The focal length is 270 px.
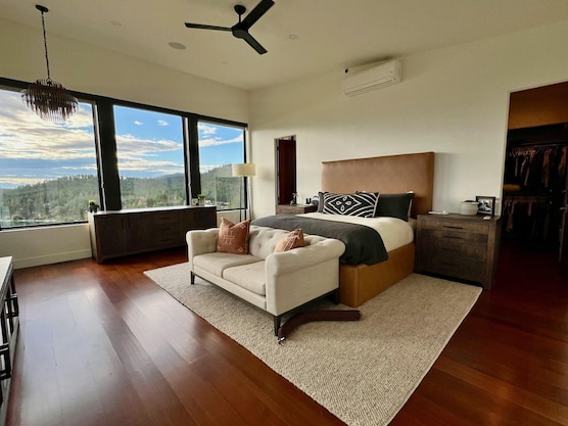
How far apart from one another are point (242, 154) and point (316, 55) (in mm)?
2826

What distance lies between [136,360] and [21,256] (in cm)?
331

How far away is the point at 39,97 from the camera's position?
2979mm

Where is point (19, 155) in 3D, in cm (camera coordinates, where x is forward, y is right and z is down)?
(380, -366, -80)

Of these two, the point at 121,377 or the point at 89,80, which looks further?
the point at 89,80

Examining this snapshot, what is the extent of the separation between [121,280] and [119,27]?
3191 millimetres

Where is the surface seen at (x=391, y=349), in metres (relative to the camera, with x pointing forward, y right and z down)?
(1.92, 0.76, 0.97)

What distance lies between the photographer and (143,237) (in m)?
4.45

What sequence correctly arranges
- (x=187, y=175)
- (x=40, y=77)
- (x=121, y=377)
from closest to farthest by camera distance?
(x=121, y=377) → (x=40, y=77) → (x=187, y=175)

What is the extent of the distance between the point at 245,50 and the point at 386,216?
3.15m

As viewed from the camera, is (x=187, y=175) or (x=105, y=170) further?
(x=187, y=175)

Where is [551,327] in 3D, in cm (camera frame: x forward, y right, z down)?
(221, 217, 93)

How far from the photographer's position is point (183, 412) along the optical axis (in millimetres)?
1436

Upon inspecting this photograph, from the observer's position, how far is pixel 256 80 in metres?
5.38

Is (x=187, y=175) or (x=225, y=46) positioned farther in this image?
(x=187, y=175)

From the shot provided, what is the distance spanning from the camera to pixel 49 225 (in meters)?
4.07

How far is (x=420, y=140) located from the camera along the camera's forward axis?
3957 millimetres

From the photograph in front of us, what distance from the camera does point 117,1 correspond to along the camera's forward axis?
9.62 feet

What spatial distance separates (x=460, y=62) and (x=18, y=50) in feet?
18.8

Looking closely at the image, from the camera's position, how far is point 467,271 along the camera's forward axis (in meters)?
3.12

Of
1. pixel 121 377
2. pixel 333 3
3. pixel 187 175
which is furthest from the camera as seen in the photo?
pixel 187 175

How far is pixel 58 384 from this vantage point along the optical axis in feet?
5.39

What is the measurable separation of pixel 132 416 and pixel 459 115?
447 cm
